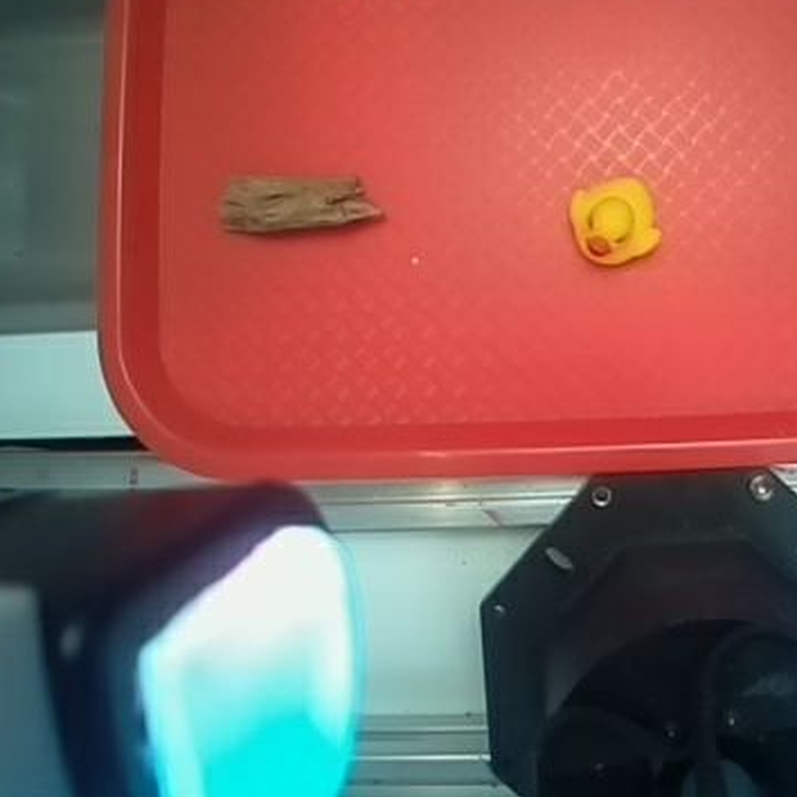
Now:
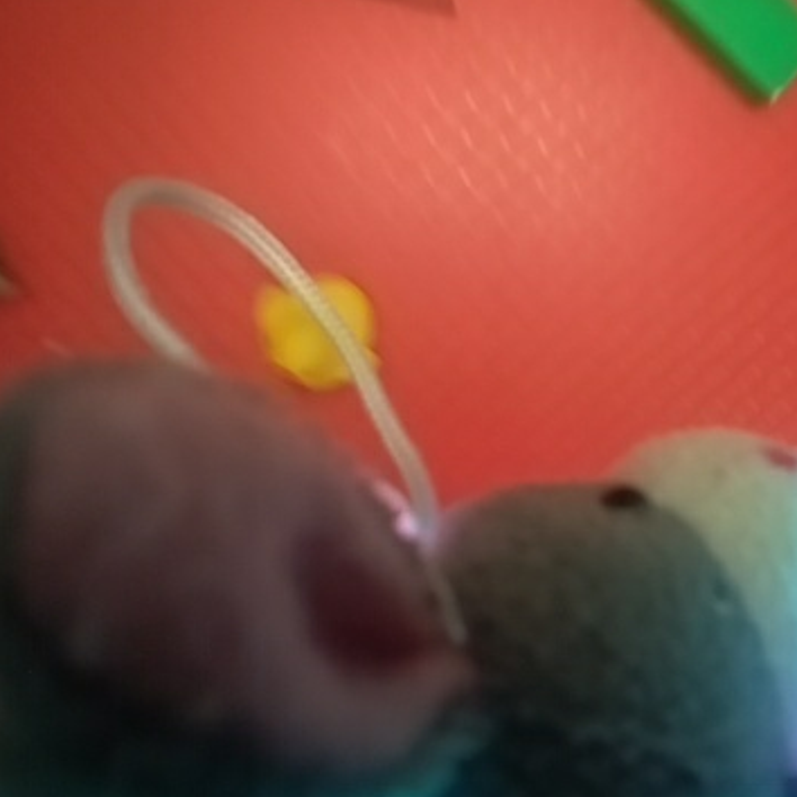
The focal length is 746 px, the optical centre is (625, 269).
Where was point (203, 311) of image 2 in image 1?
[524, 221]
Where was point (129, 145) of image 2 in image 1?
[459, 105]
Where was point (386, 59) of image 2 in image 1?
[638, 20]
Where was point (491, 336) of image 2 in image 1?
[744, 219]
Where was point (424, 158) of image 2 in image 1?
[675, 89]
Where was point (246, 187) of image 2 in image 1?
[547, 126]
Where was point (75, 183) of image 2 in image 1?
[421, 137]
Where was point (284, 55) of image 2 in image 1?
[564, 27]
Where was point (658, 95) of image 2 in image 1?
out of view
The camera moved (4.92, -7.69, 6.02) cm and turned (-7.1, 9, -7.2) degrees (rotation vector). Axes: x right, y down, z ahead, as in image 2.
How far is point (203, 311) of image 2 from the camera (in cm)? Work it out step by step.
Match in image 1: (524, 221)
Lens distortion: too large to triangulate
Depth ≈ 22.7 cm
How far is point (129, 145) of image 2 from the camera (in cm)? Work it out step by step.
Match in image 1: (459, 105)
Lens distortion: too large to triangulate
Depth ≈ 22.1 cm
